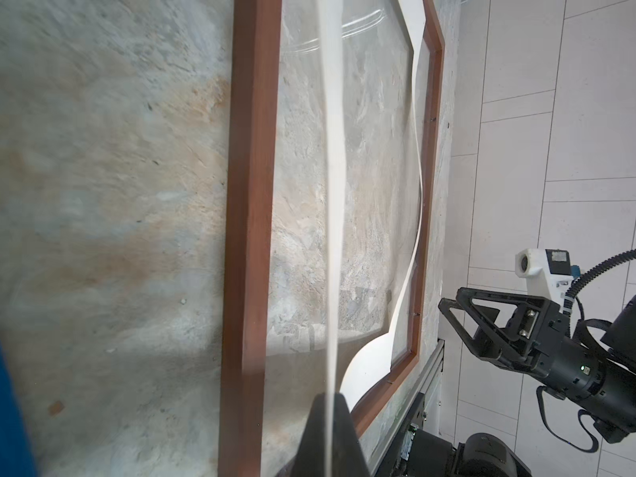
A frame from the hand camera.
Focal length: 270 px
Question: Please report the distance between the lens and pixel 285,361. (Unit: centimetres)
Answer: 16 centimetres

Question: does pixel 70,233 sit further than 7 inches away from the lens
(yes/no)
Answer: No

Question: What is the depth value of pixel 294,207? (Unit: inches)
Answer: 6 inches

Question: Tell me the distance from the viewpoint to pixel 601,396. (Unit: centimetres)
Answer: 26 centimetres

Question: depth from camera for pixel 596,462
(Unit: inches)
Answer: 19 inches

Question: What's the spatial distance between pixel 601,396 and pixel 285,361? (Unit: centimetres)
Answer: 34 centimetres

